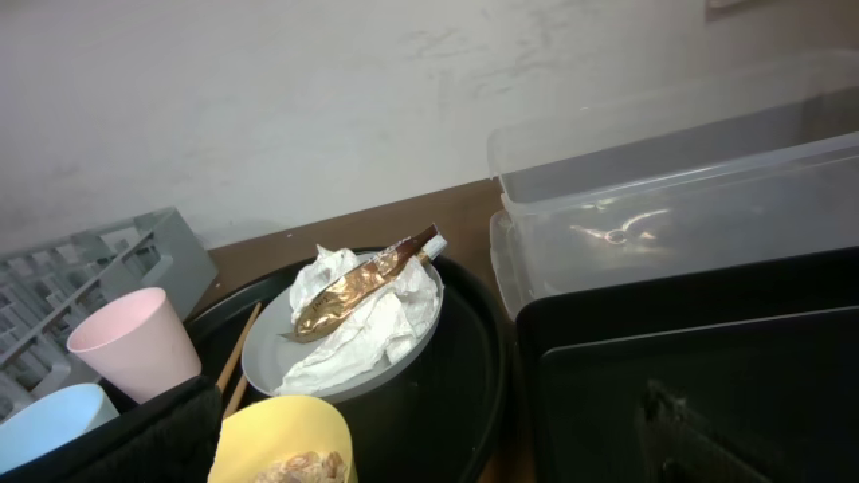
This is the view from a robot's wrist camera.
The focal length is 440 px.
[request] The pale grey round plate at pixel 273,353 on the left side of the tool?
[reply] yes
[request] Looking at the image, how far left or right of the fingertips is the pink cup at pixel 129,340?
[reply] To line the gripper up with the pink cup at pixel 129,340, it needs to move 23.0cm left.
[request] Give me the side offset to the light blue plastic cup at pixel 75,408, measured from the fingertips.
[reply] Relative to the jaws, the side-to-side position of the light blue plastic cup at pixel 75,408 is 23.1cm left.
[request] According to the camera on the gripper, do we move up or down to point at the light blue plastic cup at pixel 75,408?
[reply] In the wrist camera frame, the gripper points at the light blue plastic cup at pixel 75,408 by going down.
